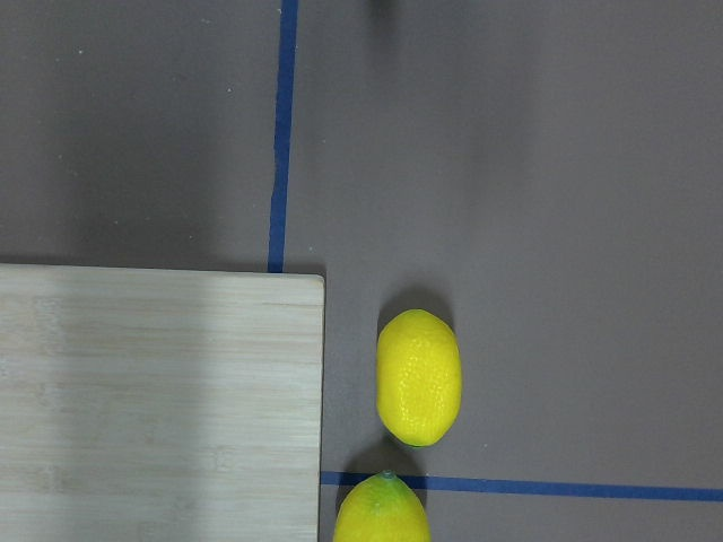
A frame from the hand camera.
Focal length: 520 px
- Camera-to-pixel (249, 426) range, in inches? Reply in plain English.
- Pixel (249, 426) sits about 13.4 inches away.
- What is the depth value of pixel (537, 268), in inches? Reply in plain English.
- Somewhere near 13.5 inches.
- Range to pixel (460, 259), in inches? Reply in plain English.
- Roughly 13.4 inches from the viewpoint.
